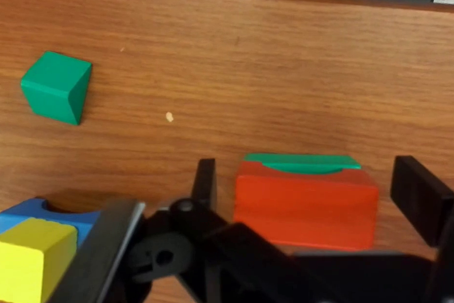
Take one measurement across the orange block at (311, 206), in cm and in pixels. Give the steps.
True size ≈ 6.3 cm
Edges: (235, 201), (376, 211)
Size in pixels = √((376 - 235)² + (211 - 201)²) = 141 px
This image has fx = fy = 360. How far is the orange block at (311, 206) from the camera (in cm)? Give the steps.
Distance = focal length × true size / size in pixels = 360 × 6.3 / 141 = 16.1 cm
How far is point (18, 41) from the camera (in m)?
0.223
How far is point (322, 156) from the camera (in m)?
0.208
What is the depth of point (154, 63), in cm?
21.7
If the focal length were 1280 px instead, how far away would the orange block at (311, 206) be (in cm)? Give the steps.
Distance = focal length × true size / size in pixels = 1280 × 6.3 / 141 = 57.2 cm
